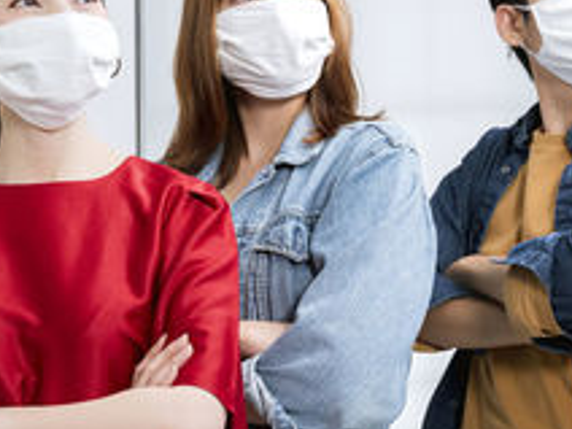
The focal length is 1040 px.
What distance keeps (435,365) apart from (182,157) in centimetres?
263

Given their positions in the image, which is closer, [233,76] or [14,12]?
[14,12]

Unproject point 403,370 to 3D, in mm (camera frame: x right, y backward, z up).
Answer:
(152, -1386, -204)

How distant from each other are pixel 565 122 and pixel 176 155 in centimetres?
67

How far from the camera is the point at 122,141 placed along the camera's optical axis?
385 centimetres

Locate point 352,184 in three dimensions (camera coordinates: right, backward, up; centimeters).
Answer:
(9, -142, 4)

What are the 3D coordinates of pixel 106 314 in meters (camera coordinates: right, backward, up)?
(-0.19, -1.11, -0.11)

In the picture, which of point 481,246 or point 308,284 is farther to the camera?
point 481,246

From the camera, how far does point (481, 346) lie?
1676 mm

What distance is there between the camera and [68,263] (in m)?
1.12

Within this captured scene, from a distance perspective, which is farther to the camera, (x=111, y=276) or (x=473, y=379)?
(x=473, y=379)

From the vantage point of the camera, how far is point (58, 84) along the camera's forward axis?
3.88 ft

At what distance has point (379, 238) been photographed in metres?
1.38

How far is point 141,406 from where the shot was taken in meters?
1.03

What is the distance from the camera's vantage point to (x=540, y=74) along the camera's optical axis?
1.82 m

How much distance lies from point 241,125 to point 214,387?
64 cm

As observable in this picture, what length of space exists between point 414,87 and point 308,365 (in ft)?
9.45

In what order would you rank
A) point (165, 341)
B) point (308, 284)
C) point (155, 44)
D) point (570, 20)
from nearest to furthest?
point (165, 341) < point (308, 284) < point (570, 20) < point (155, 44)

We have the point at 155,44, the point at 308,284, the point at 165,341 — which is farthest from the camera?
the point at 155,44

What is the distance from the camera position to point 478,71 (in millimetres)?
4048

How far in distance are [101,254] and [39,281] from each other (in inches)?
2.9

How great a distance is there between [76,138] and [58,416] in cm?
35

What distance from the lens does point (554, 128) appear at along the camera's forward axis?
5.90ft
